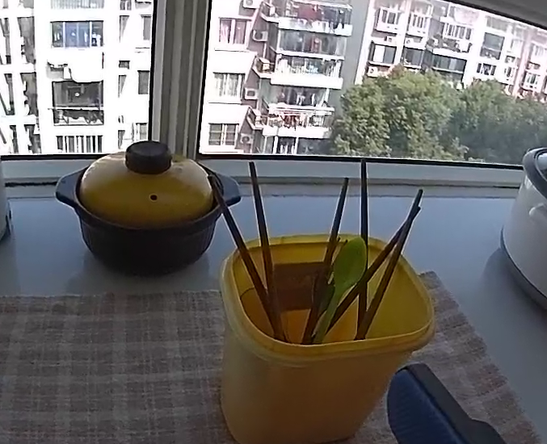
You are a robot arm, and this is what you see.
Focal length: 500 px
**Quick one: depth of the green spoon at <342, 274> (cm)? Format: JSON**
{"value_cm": 38.9}

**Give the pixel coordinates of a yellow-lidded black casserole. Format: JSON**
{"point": [147, 217]}

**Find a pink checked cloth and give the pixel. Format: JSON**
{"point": [56, 400]}

